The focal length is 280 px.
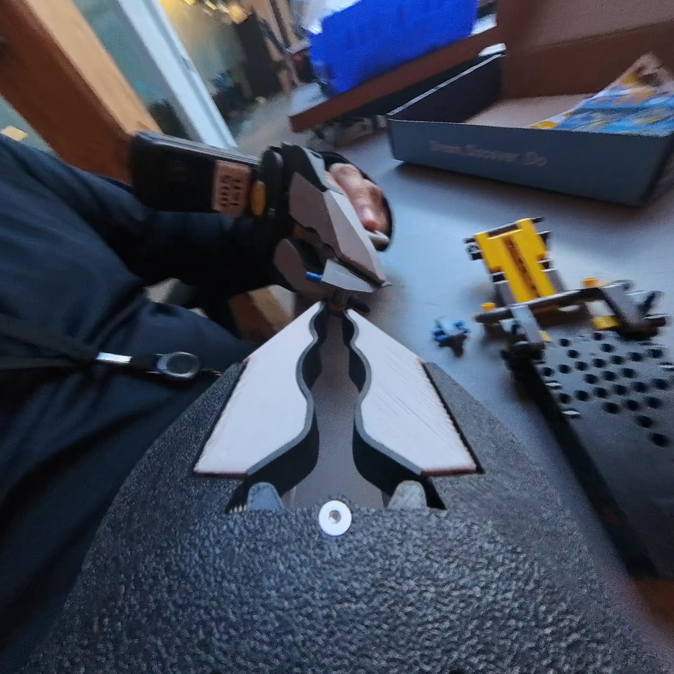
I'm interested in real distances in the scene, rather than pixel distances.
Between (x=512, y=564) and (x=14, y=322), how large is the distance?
27.6 centimetres

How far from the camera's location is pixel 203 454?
0.218 feet

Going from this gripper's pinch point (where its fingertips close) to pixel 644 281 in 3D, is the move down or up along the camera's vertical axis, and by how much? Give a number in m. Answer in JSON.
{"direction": "up", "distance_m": 0.024}

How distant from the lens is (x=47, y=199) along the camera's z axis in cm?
25.3

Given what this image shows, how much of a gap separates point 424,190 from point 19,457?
1.473 feet

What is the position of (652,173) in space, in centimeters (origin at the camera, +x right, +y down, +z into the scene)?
(23.8, -12.3, 21.3)

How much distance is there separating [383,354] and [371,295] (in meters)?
0.184

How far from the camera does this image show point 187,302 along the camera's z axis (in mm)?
448

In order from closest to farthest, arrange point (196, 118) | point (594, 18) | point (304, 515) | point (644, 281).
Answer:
point (304, 515)
point (644, 281)
point (594, 18)
point (196, 118)

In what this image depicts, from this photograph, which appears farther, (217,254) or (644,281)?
(217,254)

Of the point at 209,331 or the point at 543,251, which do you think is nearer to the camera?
the point at 543,251

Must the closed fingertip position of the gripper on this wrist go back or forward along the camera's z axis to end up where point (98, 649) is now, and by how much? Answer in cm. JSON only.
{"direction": "back", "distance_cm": 11.5}

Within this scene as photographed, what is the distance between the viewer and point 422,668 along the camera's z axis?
0.120 ft

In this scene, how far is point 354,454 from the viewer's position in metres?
0.080

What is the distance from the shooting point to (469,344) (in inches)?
8.14

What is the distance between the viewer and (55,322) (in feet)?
0.685

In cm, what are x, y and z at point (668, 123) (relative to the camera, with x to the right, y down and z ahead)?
(31.8, -20.5, 27.1)

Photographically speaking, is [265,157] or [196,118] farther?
[196,118]

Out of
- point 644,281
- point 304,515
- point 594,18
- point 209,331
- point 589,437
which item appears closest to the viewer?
point 304,515

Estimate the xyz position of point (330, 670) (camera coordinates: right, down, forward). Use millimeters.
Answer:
(-1, 43, 36)

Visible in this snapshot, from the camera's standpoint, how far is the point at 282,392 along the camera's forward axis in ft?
0.275

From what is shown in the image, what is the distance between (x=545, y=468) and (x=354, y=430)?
0.428 ft

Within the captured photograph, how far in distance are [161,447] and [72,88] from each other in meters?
0.882

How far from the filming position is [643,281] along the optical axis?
0.192m

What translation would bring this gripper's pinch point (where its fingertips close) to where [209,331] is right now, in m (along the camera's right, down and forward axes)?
(-0.132, 0.008, 0.140)

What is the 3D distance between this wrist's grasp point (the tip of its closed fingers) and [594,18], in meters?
0.535

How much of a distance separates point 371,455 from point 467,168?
392 mm
